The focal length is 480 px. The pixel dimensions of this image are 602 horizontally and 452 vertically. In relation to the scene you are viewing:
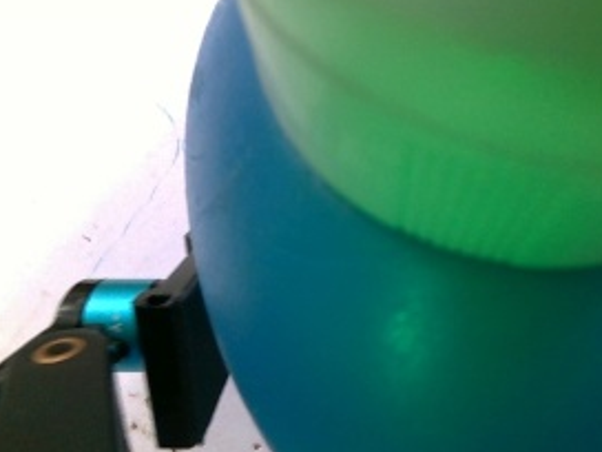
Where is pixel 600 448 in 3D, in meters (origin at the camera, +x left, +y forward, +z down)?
(-0.035, 0.052, 0.026)

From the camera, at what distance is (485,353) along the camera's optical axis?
5.8cm

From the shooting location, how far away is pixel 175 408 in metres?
0.094

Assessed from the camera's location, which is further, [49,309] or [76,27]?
[76,27]

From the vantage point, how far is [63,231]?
0.232m

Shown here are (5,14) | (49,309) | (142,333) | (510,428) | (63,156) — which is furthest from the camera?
(5,14)

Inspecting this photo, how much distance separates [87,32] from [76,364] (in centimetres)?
25.7

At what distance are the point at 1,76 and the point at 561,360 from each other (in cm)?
30.5

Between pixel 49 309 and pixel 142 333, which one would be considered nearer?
pixel 142 333

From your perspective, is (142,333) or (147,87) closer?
(142,333)

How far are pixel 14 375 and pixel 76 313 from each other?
2.3 centimetres

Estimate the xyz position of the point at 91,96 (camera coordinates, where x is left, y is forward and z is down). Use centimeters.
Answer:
(10.7, 26.4, -6.7)

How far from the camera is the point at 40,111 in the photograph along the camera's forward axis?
0.263 m

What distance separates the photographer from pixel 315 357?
6.5cm

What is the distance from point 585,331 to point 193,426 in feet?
0.239

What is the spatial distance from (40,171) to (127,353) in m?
0.185

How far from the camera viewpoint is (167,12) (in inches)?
11.16

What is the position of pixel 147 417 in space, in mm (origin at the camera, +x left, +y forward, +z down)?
(59, 192, 75)

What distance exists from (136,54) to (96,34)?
29mm

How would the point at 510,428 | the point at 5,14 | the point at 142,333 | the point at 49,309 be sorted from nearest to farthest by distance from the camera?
the point at 510,428, the point at 142,333, the point at 49,309, the point at 5,14

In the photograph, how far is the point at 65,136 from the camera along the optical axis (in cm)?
25.5

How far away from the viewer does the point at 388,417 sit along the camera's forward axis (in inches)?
2.30

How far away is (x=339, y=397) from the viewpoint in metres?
0.062
